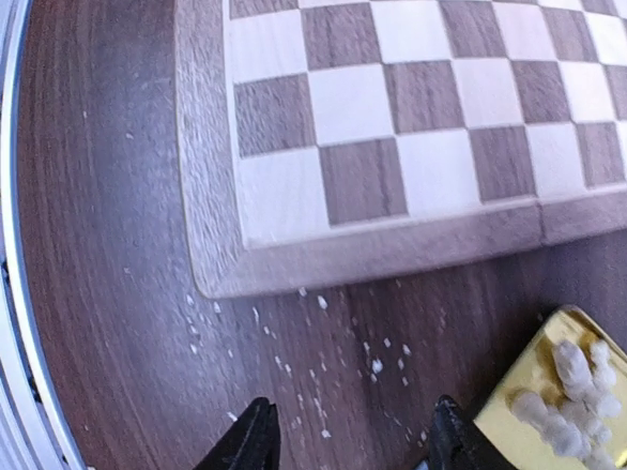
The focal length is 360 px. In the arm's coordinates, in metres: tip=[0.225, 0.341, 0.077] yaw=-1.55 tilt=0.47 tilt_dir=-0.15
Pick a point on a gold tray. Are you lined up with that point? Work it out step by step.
Gold tray: pixel (571, 321)
Spot straight below the gripper: (341, 348)
Gap right in the picture ≈ 0.121 m
Gap up in the picture ≈ 0.002 m
Picture right, in the arm's axes = (cos(yaw), sin(yaw)) = (cos(-1.55), sin(-1.55)) = (0.021, -1.000)
Picture up, in the arm's axes = (-sin(yaw), cos(yaw)) = (1.000, 0.021)
Move = gap right · picture right + gap up · picture up = 0.121 · (0.021, -1.000) + 0.002 · (1.000, 0.021) = (0.005, -0.121) m
New position = tip + move = (0.225, 0.341) + (0.005, -0.121) = (0.230, 0.220) m
Distance to move = √(0.005² + (-0.121)²) = 0.121 m
Lined up (within 0.02 m)? 0.121 ≥ 0.02, so no
